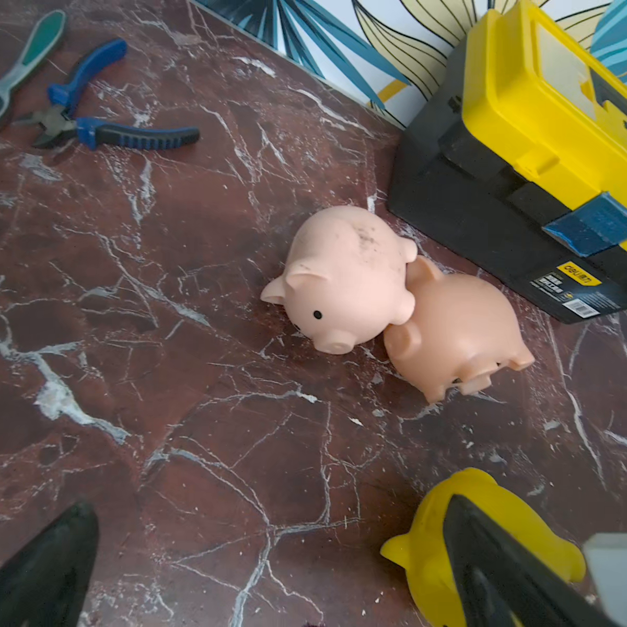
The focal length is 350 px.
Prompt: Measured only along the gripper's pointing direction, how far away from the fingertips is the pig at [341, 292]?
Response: Along the tool axis, the pig at [341, 292] sits beyond the tool tip by 17.6 cm.

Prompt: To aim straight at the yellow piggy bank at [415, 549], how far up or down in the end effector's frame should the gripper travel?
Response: In tool coordinates, the vertical delta from the gripper's pointing axis to the yellow piggy bank at [415, 549] is 18.9 cm down.

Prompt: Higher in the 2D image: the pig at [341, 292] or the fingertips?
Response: In the 2D image, the pig at [341, 292] appears higher than the fingertips.

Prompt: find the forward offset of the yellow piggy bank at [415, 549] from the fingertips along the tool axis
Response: Only counting the approach direction, the yellow piggy bank at [415, 549] is forward of the fingertip plane by 10.3 cm.

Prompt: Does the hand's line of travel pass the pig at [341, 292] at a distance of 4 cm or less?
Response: no

